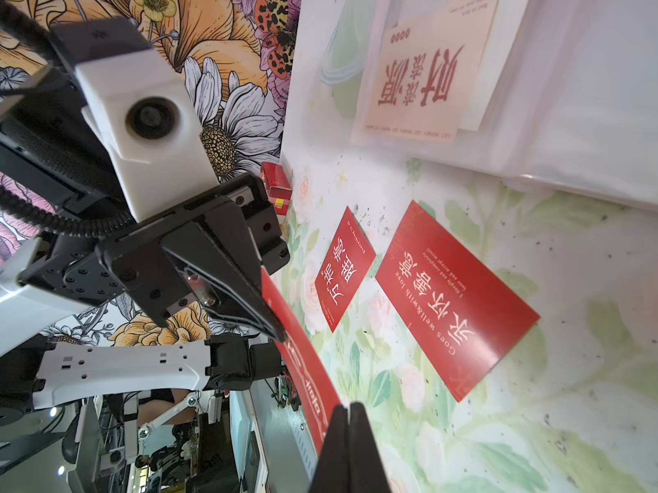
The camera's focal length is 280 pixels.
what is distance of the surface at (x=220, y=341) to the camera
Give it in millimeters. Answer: 488
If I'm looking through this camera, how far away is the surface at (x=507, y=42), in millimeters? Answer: 172
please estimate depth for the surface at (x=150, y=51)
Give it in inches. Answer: 4.9
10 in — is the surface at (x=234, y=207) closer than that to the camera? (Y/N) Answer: Y.
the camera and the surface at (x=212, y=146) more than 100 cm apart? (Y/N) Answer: N.
